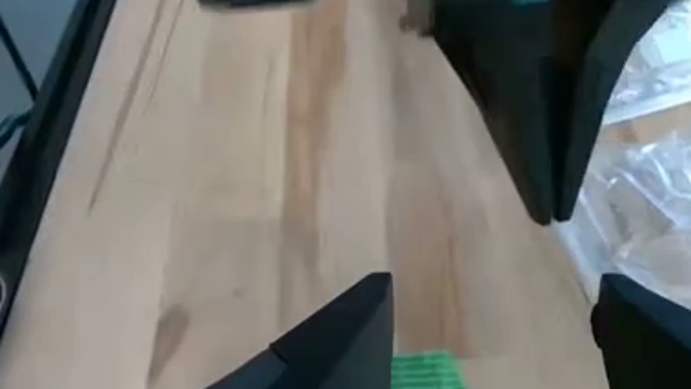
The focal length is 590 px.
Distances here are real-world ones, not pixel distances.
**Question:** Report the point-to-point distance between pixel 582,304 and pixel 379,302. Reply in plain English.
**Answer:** The direct distance between pixel 582,304 and pixel 379,302 works out to 6in.

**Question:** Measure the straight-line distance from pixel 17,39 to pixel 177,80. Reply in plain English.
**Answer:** In the real scene, pixel 17,39 and pixel 177,80 are separated by 4in, point to point.

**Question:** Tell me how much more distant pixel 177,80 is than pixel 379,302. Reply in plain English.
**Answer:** The distance from the camera to pixel 177,80 exceeds that to pixel 379,302 by 9in.

